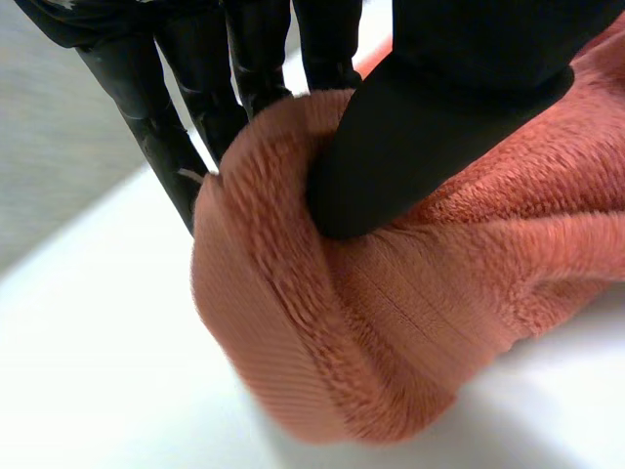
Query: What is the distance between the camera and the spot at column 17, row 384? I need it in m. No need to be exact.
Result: 0.26m
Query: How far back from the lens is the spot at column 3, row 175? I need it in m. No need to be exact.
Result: 0.48m
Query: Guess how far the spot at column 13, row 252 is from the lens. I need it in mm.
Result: 513mm
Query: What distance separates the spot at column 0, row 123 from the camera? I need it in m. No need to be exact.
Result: 0.46m
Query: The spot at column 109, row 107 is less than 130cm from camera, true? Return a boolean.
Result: True
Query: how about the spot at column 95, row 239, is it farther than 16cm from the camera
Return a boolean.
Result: True
